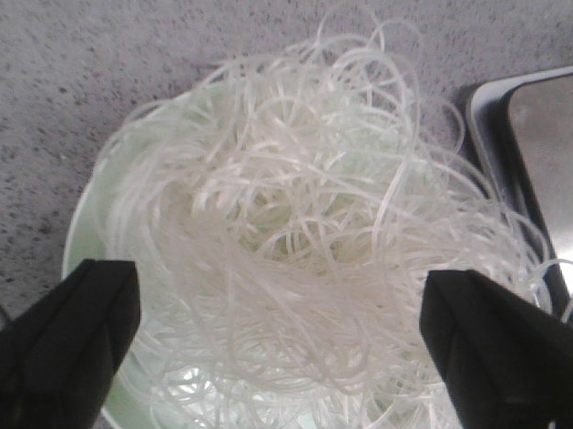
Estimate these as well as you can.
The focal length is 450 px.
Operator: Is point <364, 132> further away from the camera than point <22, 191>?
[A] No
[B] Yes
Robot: [B]
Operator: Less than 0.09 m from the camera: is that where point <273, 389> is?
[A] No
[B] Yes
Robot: [A]
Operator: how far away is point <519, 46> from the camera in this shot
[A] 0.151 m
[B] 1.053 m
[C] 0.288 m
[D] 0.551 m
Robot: [C]
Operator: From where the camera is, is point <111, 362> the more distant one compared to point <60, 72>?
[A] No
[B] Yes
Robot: [A]
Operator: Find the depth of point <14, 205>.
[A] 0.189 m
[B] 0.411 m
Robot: [A]
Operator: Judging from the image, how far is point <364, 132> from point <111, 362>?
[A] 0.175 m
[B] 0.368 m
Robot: [A]
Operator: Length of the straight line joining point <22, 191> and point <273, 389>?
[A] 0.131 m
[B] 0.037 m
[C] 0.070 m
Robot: [A]
